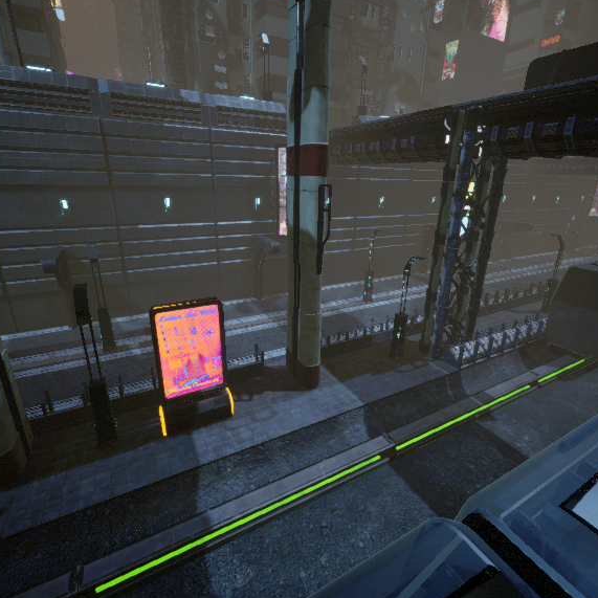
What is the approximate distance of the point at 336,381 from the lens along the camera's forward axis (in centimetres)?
1584

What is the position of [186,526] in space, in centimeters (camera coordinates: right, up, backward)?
(-314, -641, -979)

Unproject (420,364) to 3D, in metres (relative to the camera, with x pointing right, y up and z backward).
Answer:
(6.35, -3.40, -17.28)

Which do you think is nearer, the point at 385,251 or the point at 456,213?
the point at 456,213

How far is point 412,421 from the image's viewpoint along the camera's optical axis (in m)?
13.8

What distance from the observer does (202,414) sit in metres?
12.8

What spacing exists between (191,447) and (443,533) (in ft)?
28.2

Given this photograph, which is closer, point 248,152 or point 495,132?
point 495,132

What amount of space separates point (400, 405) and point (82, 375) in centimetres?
1484

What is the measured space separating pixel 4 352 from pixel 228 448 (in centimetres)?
776

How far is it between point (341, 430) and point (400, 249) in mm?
22722

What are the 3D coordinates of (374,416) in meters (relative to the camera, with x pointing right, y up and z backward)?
(3.26, -4.99, -14.35)

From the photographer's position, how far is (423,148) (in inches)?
650

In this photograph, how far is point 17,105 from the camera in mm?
17451

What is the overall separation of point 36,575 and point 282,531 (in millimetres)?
6418

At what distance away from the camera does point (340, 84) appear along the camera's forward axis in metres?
34.2

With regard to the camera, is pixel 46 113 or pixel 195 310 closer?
pixel 46 113

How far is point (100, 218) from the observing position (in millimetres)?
20445

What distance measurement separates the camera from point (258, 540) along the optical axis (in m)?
10.1

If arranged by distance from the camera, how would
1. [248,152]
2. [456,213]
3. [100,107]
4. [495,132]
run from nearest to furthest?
1. [495,132]
2. [456,213]
3. [100,107]
4. [248,152]

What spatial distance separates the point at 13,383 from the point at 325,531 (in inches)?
432

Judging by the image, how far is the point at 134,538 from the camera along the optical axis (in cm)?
1003

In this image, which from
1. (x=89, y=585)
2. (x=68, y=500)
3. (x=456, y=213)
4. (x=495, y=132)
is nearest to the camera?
(x=89, y=585)
